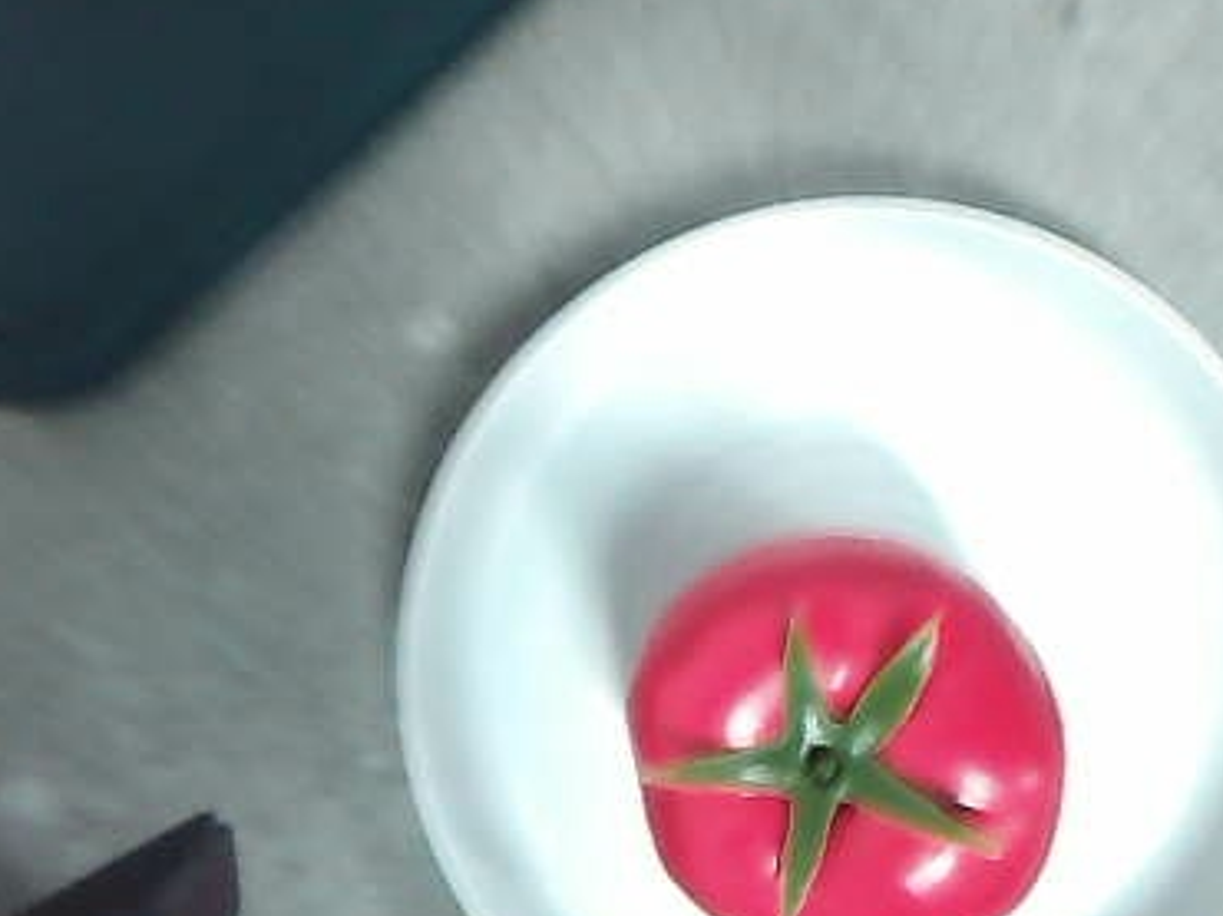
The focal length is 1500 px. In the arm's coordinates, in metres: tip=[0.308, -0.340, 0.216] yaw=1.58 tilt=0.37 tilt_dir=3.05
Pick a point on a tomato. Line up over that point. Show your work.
Tomato: at (844, 719)
Spot straight below the gripper: (779, 672)
Gap right in the image ~ 0.011 m
Gap up in the image ~ -0.008 m
Image right, in the arm's axes = (cos(yaw), sin(yaw)) = (cos(1.58), sin(1.58)) = (-0.009, 1.000)
Image up, in the arm's axes = (-sin(yaw), cos(yaw)) = (-1.000, -0.009)
Move = gap right * image right + gap up * image up = 0.011 * (-0.009, 1.000) + (-0.008) * (-1.000, -0.009) = (0.008, 0.011) m
Goal = tip + move = (0.308, -0.340) + (0.008, 0.011) = (0.316, -0.329) m
Length of the move = sqrt(0.008**2 + 0.011**2) = 0.014 m
Lined up already (within 0.02 m)? 0.014 < 0.02, so yes
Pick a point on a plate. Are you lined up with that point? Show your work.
Plate: at (923, 372)
Spot straight below the gripper: (779, 672)
Gap right in the image ~ 0.032 m
Gap up in the image ~ 0.055 m
Image right, in the arm's axes = (cos(yaw), sin(yaw)) = (cos(1.58), sin(1.58)) = (-0.009, 1.000)
Image up, in the arm's axes = (-sin(yaw), cos(yaw)) = (-1.000, -0.009)
Move = gap right * image right + gap up * image up = 0.032 * (-0.009, 1.000) + 0.055 * (-1.000, -0.009) = (-0.055, 0.032) m
Goal = tip + move = (0.308, -0.340) + (-0.055, 0.032) = (0.253, -0.308) m
Length of the move = sqrt((-0.055)**2 + 0.032**2) = 0.064 m
Lined up (within 0.02 m)? 0.064 >= 0.02, so no
